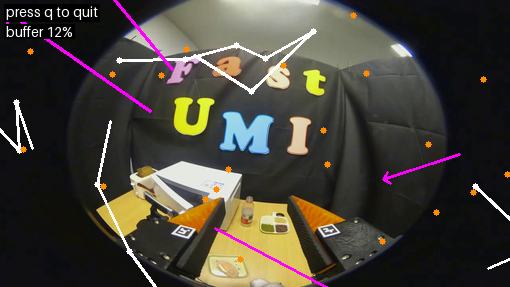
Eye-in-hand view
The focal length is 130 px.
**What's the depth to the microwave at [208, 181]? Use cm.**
55.5 centimetres from the camera.

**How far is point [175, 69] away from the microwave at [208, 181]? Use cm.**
About 106.7 centimetres, straight-line.

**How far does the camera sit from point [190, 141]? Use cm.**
About 85.1 centimetres.

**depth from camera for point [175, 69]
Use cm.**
I'd say 75.0 centimetres.

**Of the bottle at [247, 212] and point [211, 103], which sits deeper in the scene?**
Point [211, 103] lies farther out.

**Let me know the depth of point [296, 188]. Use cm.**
It's about 88.7 centimetres away.

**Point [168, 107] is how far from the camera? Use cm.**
Its depth is about 78.7 centimetres.

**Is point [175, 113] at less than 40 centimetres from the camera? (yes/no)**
no

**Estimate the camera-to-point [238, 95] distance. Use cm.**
That's 84.3 centimetres.

